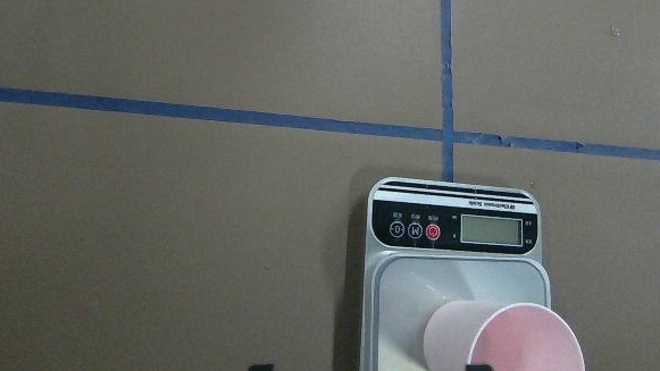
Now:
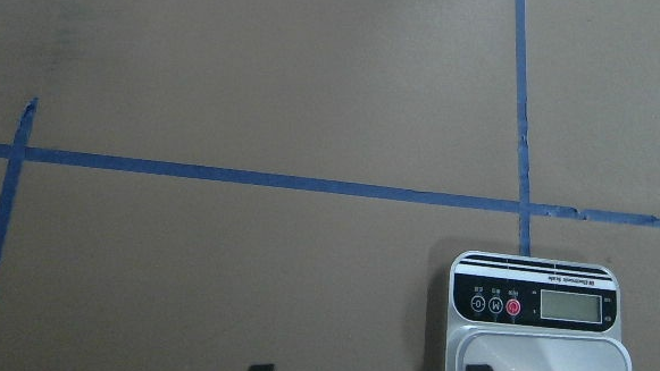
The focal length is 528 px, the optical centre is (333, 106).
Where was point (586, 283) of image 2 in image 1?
[507, 207]
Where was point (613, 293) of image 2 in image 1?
[534, 216]
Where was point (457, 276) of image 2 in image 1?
[375, 202]
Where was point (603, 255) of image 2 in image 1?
[526, 181]
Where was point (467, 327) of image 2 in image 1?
[386, 252]
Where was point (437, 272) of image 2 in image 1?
[358, 200]
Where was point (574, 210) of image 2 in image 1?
[498, 137]
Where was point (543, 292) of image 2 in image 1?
[464, 216]
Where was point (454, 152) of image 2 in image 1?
[376, 81]
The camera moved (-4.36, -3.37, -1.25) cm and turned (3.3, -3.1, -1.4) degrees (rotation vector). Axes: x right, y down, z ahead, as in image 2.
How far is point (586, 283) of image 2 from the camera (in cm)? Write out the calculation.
Match in image 1: (507, 207)
Lens distortion: small
With the camera's turn undone = (507, 207) rotated by (-3.3, 3.1, 1.4) degrees = (539, 246)
Disparity in x = 539 - 586 = -47 px
Pixels from centre = 539 - 333 = 206 px
Depth = (focal length × move right - pixels from centre × move ahead) / disparity = (528 × (-4.36) - 206 × (-1.25)) / (-47) = (-2302.08 - (-257.5)) / (-47) = -2044.58 / (-47) = 43.5 cm
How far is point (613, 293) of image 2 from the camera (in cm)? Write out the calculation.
Match in image 1: (534, 216)
Lens distortion: small
With the camera's turn undone = (534, 216) rotated by (-3.3, 3.1, 1.4) degrees = (567, 256)
Disparity in x = 567 - 613 = -46 px
Pixels from centre = 567 - 333 = 234 px
Depth = (focal length × move right - pixels from centre × move ahead) / disparity = (528 × (-4.36) - 234 × (-1.25)) / (-46) = (-2302.08 - (-292.5)) / (-46) = -2009.58 / (-46) = 43.7 cm
